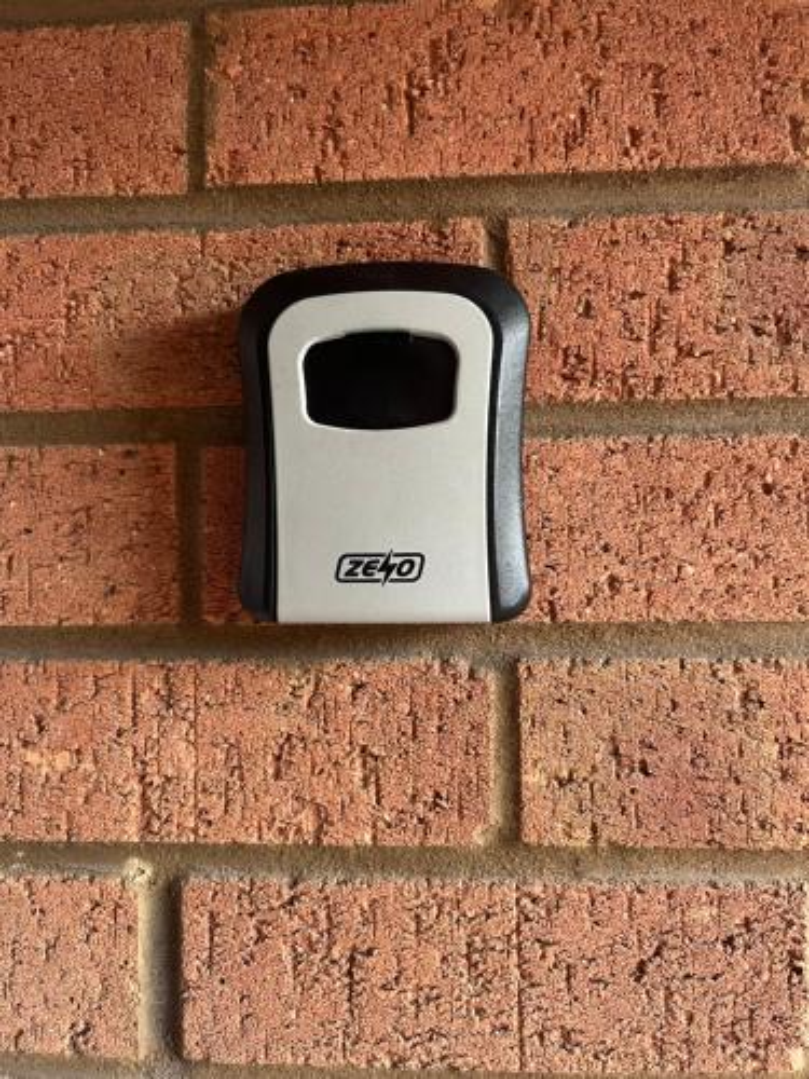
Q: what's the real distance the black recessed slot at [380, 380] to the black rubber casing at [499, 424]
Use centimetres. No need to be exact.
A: Close to 4 centimetres.
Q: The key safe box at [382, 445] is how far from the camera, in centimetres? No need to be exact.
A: I'd say 60 centimetres.
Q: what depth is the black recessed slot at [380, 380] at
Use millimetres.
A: Roughly 599 millimetres from the viewpoint.
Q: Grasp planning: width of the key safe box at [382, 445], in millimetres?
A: About 89 millimetres.
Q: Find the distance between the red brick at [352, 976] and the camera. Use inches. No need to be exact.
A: Somewhere near 25 inches.
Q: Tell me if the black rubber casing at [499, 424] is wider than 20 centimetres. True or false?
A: false
